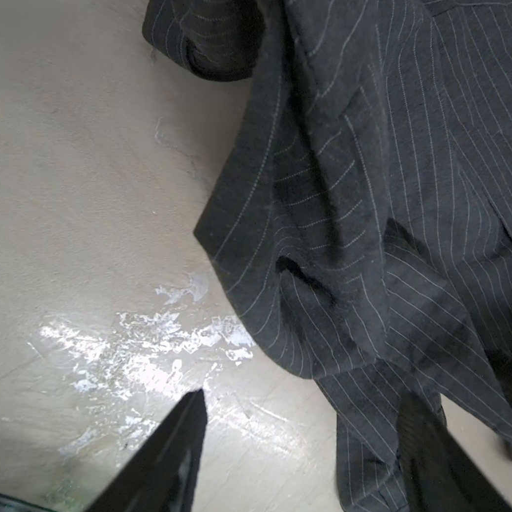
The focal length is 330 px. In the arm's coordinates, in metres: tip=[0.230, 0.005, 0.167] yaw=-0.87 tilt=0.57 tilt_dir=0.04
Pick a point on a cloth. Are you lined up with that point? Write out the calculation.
Cloth: pixel (416, 226)
Where the gripper would land: (217, 292)
Gap right in the picture ≈ 0.165 m
Gap up in the picture ≈ 0.043 m
Picture right, in the arm's axes = (cos(yaw), sin(yaw)) = (cos(-0.87), sin(-0.87)) = (0.645, -0.764)
Picture up, in the arm's axes = (-sin(yaw), cos(yaw)) = (0.764, 0.645)
Move = gap right × picture right + gap up × picture up = 0.165 × (0.645, -0.764) + 0.043 × (0.764, 0.645) = (0.139, -0.098) m
New position = tip + move = (0.230, 0.005) + (0.139, -0.098) = (0.369, -0.093) m
Length of the move = √(0.139² + (-0.098)²) = 0.170 m
Lined up (within 0.02 m)? 0.170 ≥ 0.02, so no
